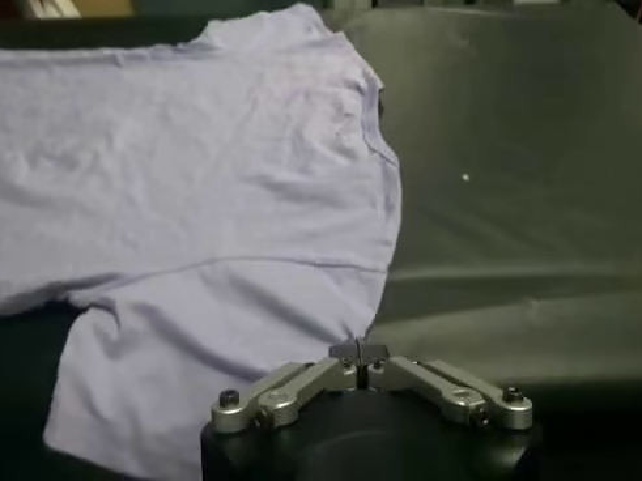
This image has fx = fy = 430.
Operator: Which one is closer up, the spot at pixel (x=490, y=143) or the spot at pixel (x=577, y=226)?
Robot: Going with the spot at pixel (x=577, y=226).
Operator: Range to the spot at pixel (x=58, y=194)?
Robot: Maybe 33.1 centimetres.
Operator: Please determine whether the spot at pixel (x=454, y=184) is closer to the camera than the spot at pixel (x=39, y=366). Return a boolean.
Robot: false
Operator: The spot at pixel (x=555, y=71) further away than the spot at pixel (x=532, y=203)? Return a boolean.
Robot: true
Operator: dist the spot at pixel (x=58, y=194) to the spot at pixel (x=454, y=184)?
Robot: Best guess: 30.0 centimetres.
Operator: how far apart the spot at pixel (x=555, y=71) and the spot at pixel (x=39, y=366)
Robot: Straight line: 50.0 centimetres.
